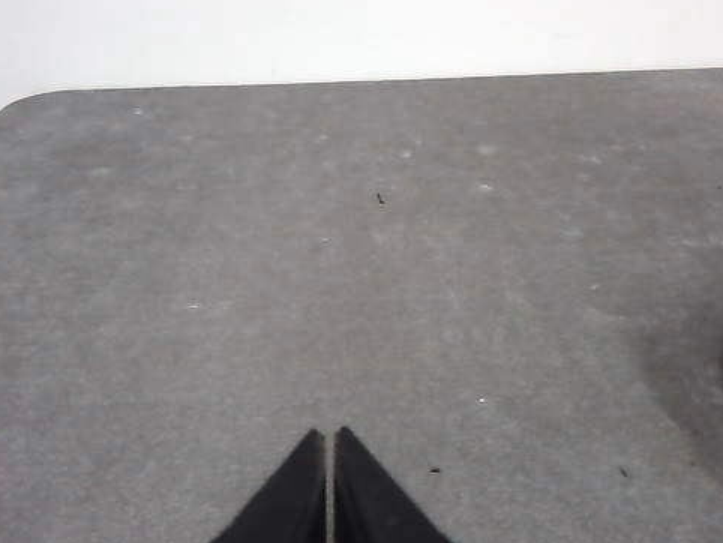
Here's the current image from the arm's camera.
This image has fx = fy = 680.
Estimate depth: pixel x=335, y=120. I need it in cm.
60.4cm
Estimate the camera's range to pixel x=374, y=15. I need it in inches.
26.1in
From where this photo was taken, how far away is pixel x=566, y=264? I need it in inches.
15.8in
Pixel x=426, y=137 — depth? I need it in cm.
57.1cm
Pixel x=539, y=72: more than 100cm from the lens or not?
no
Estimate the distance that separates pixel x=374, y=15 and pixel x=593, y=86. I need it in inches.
8.7in
